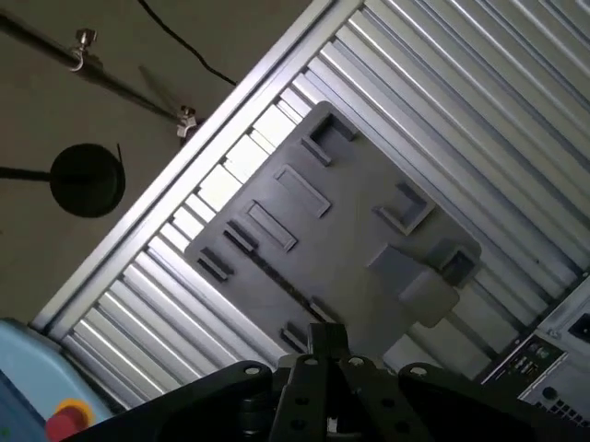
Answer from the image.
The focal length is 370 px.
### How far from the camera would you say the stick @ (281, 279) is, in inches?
14.0 in from the camera.

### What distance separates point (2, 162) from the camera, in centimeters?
Maybe 116.2 cm.

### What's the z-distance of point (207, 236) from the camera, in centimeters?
Its depth is about 35.3 cm.

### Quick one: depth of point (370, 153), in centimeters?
Around 34.6 cm.

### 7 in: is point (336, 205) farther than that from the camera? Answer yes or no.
Yes

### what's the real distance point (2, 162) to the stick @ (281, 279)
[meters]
It's about 1.260 m.

